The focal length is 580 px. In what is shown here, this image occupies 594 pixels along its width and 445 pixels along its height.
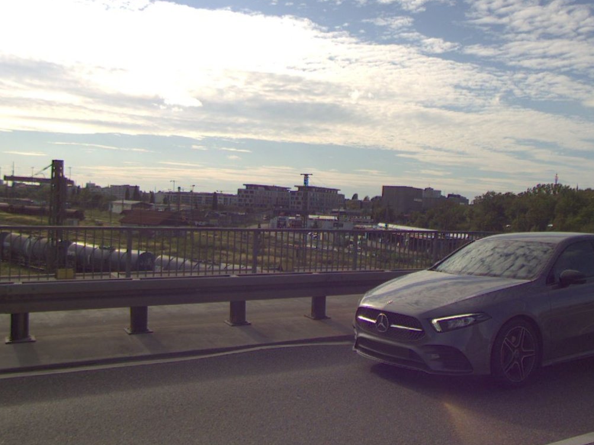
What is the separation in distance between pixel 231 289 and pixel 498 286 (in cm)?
332

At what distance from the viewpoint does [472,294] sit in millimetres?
5402

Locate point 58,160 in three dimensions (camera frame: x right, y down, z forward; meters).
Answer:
(-10.40, -2.60, 25.25)

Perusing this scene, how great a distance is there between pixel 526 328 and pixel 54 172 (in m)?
23.8

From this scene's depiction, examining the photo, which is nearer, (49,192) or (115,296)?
(115,296)

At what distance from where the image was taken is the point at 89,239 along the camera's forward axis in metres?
9.38

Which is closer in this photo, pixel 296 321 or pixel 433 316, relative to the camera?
pixel 433 316

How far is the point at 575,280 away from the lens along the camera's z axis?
6.19 m

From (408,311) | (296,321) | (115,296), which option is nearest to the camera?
(408,311)

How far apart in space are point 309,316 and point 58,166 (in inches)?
805

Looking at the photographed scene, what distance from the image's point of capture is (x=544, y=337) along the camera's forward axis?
18.8 feet

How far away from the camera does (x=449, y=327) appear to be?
5.26 metres

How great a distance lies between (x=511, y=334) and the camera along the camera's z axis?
5.44 meters

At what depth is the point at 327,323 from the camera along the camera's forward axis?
25.9 ft

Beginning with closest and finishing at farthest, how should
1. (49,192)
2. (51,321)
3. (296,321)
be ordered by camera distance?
(51,321), (296,321), (49,192)

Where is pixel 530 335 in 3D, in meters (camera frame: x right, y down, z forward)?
(2.25, 1.05, 5.67)

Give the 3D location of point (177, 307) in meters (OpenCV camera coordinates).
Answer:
(-1.66, 1.14, 8.09)

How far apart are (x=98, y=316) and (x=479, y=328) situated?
4.64 meters

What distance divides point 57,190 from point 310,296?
66.1ft

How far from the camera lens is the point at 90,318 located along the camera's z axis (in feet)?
23.9

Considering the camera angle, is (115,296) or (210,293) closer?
(115,296)

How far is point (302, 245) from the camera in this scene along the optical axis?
11.4 meters

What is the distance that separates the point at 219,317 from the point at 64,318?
193 centimetres
